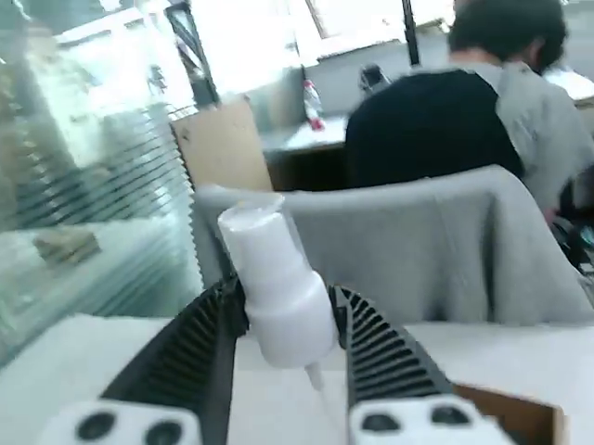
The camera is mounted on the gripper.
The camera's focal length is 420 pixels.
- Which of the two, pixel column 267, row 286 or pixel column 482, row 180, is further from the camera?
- Pixel column 482, row 180.
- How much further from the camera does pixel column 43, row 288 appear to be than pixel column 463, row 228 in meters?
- 0.308 m.
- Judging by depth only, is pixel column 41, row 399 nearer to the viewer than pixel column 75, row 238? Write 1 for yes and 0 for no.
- 1
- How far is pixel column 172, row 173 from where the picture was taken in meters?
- 1.160 m.
